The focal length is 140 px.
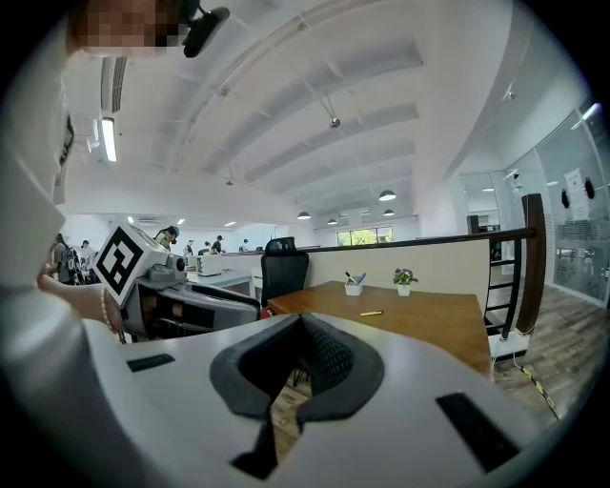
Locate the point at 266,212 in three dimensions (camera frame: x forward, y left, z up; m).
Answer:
(5.451, 1.425, 1.152)

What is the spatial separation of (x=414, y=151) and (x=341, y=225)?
396.1 centimetres

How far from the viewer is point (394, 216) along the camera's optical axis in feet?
18.09

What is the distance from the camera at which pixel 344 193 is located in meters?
5.73

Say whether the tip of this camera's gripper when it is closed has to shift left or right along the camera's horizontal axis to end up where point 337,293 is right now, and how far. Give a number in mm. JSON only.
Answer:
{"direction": "right", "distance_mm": 233}

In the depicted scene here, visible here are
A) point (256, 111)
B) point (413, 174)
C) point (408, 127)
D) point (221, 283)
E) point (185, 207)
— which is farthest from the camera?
point (413, 174)

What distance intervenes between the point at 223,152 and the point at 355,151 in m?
3.59

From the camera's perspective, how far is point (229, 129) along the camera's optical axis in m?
2.42

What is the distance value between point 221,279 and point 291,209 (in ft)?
16.74

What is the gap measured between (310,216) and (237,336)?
5.79 m

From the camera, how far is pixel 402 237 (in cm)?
532.5

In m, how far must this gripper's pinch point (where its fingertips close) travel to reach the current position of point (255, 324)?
0.03

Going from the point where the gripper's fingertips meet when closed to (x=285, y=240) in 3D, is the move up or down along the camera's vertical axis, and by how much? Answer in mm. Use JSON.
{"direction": "up", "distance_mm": 63}

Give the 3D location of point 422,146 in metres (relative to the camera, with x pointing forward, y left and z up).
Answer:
(2.588, -2.980, 2.380)

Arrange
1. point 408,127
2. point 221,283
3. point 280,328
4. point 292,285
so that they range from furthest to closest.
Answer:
point 408,127 > point 221,283 > point 292,285 > point 280,328

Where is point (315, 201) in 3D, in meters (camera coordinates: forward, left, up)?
(6.196, -0.564, 1.765)

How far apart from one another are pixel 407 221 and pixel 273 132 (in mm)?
5850

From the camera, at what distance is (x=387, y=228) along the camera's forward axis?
5651 millimetres

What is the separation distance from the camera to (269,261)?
4.743 feet

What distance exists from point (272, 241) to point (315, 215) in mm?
5337

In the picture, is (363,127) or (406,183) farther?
(406,183)

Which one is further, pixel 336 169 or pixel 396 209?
pixel 396 209

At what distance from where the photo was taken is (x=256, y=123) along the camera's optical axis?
2.48 m

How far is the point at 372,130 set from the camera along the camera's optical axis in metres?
2.80

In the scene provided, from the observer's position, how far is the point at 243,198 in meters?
4.89

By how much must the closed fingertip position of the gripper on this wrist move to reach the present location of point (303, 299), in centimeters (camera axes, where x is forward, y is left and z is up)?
(73.0, -1.0, -29.8)
